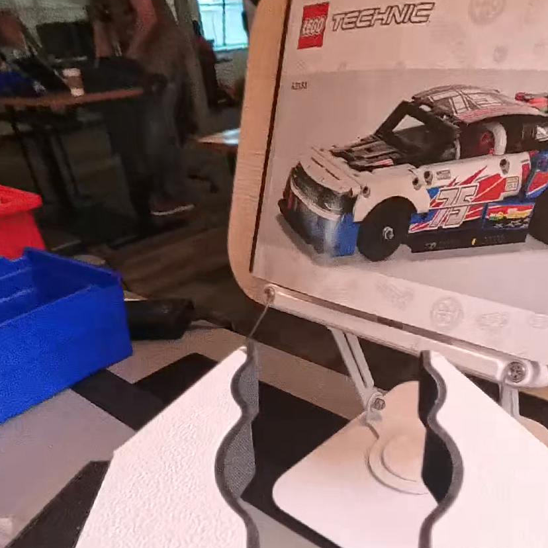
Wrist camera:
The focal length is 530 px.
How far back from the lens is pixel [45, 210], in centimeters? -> About 431.3cm
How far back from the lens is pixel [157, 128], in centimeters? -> About 382.6cm
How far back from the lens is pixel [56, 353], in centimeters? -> About 60.7cm
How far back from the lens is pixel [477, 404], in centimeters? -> About 10.2cm
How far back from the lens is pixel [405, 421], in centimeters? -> About 47.8cm
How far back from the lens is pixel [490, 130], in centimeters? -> About 29.5cm
